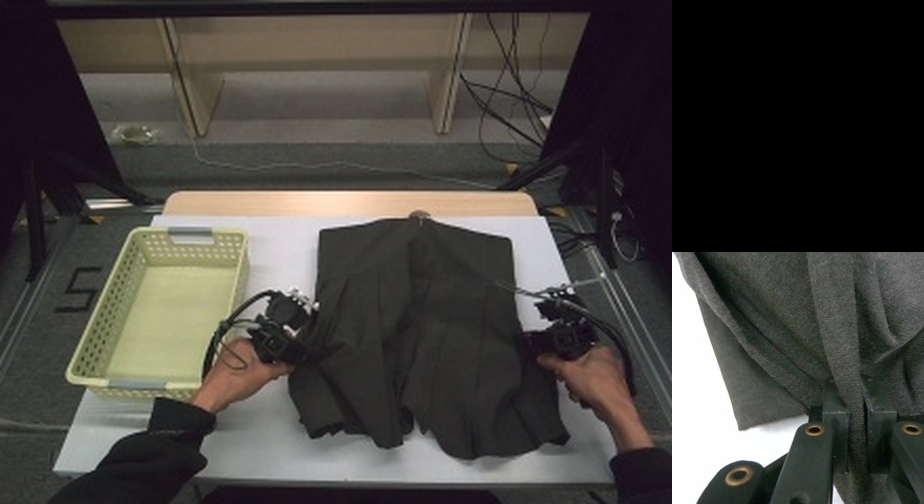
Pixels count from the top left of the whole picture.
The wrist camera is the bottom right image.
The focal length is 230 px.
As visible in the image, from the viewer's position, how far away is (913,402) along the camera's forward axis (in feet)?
0.43

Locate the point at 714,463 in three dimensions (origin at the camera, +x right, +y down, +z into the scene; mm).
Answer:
(-47, 49, 137)

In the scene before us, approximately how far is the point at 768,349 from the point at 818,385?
3.6cm

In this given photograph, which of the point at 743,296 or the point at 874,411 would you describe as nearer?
the point at 874,411

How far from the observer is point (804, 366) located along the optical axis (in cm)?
13.0

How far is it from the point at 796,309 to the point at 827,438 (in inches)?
2.82

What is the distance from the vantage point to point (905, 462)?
0.06 meters

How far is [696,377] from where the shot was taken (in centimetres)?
14.5

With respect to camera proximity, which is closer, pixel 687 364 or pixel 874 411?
pixel 874 411

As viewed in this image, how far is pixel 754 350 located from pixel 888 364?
0.08 m

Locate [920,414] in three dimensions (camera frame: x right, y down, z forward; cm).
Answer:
(7.6, 2.3, 13.3)

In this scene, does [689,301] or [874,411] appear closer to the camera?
[874,411]

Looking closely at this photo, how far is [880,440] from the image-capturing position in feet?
0.25

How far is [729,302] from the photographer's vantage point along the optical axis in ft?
0.43

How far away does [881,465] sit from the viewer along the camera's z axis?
0.08 metres

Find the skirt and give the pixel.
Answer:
[839,346]

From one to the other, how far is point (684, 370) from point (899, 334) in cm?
12.8

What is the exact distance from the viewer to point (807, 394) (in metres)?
0.13
